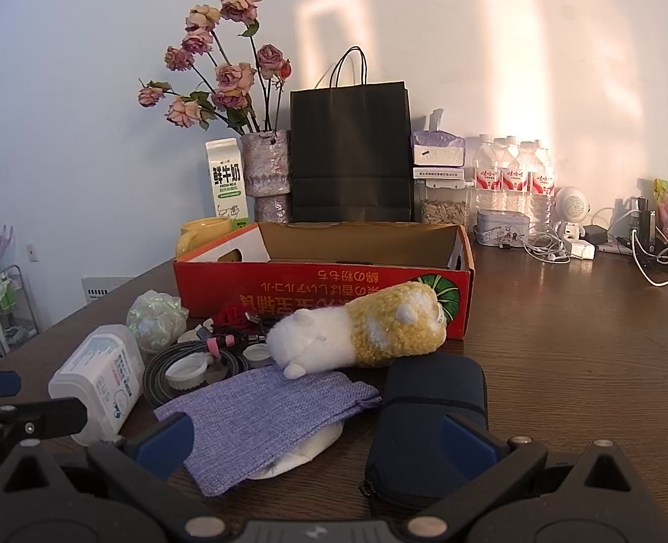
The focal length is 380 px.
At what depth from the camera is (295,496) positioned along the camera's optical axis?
188mm

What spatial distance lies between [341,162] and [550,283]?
0.480 metres

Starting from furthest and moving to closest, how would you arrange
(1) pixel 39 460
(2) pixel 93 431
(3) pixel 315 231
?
(3) pixel 315 231
(2) pixel 93 431
(1) pixel 39 460

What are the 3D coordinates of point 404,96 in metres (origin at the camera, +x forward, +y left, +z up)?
(0.690, -0.141, 0.351)

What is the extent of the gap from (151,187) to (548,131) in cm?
109.6

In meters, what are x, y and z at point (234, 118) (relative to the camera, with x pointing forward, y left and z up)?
(0.793, 0.219, 0.354)

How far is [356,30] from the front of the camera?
2.541ft

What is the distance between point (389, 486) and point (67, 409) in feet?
0.550

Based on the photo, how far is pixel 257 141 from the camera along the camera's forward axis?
796 mm

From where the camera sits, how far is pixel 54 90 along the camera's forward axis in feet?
3.451

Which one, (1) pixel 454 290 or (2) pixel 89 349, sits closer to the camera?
(2) pixel 89 349

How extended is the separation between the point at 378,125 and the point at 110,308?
600 millimetres

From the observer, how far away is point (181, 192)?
1.035 m

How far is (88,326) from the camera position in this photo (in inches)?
17.34

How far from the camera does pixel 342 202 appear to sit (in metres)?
0.804

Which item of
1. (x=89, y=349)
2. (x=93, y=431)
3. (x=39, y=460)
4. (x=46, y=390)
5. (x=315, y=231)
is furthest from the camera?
(x=315, y=231)

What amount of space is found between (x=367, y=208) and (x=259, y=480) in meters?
0.655

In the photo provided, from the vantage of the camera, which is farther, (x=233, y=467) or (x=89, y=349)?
(x=89, y=349)

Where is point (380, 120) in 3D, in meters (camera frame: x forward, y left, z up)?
(0.730, -0.095, 0.312)

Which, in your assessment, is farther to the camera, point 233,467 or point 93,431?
point 93,431

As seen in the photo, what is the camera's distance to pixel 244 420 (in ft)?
0.775

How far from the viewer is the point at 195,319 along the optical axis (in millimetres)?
433

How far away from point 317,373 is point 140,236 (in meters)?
1.058
